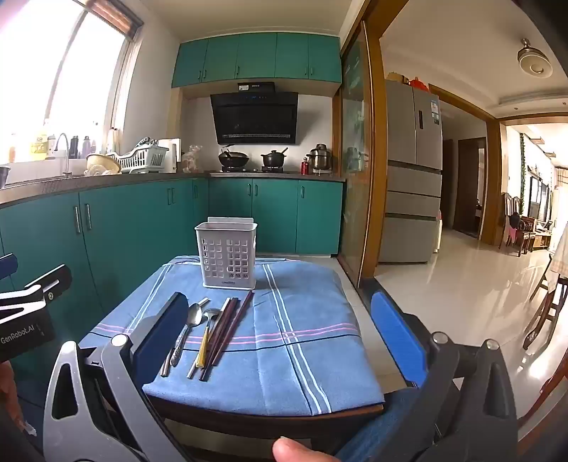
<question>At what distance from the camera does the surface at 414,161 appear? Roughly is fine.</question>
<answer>roughly 172 centimetres</answer>
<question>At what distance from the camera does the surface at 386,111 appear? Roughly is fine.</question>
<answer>roughly 128 centimetres</answer>
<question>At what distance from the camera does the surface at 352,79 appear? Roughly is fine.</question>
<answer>roughly 155 centimetres</answer>
